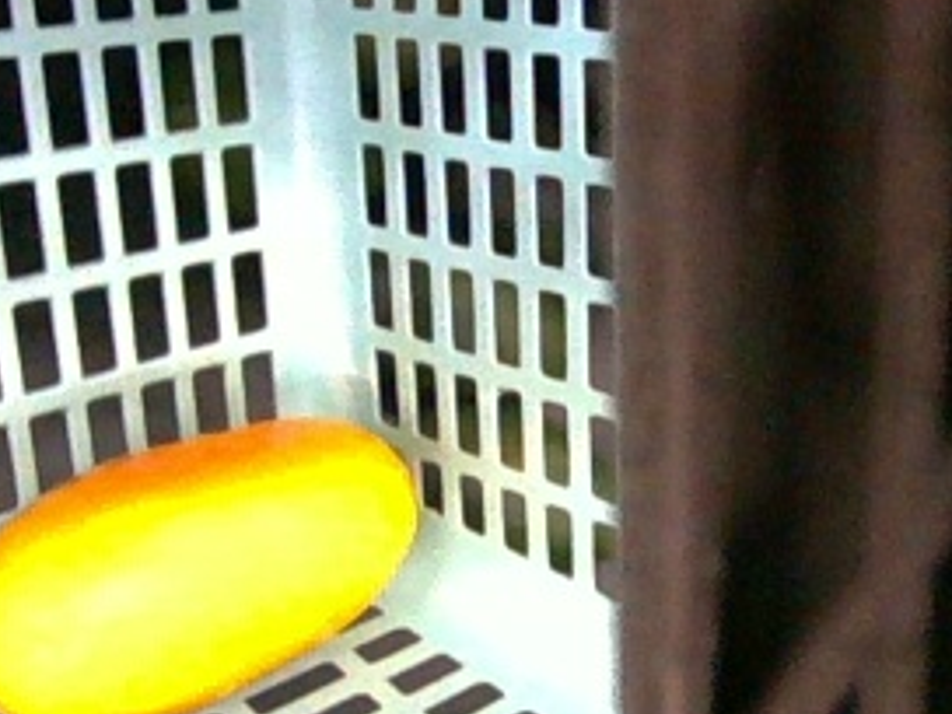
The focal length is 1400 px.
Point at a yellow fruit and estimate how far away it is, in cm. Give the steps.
Location: (176, 572)
Edges: (123, 460), (237, 689)
Size in the image = sqrt((237 - 123)^2 + (689 - 460)^2) = 256 px
True size: about 5.5 cm
Distance from the camera = focal length * true size / size in the image = 1400 * 5.5 / 256 = 30.1 cm
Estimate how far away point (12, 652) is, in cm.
27.9
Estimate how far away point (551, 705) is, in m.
0.30
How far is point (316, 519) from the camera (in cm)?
31.1
